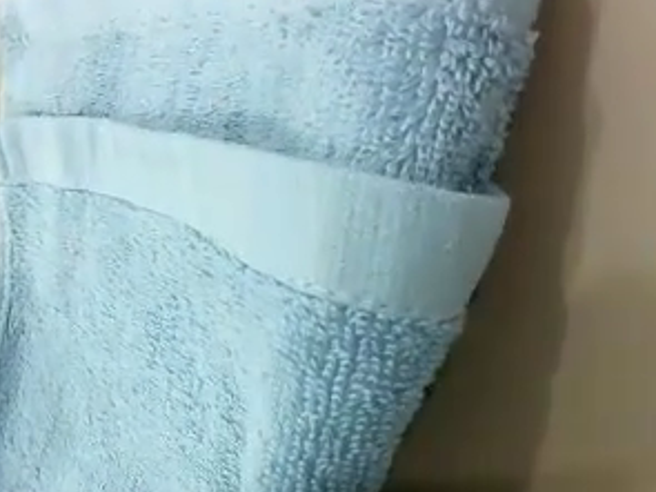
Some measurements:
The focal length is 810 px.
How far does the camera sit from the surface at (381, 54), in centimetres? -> Depth: 11.7 cm.
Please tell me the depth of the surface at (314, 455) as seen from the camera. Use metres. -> It's roughly 0.121 m from the lens.
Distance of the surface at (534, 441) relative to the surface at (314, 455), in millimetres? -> About 39 mm, straight-line.
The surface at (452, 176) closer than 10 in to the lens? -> Yes
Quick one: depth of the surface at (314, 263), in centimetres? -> Somewhere near 12.3 cm.
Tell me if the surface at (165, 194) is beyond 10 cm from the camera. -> Yes
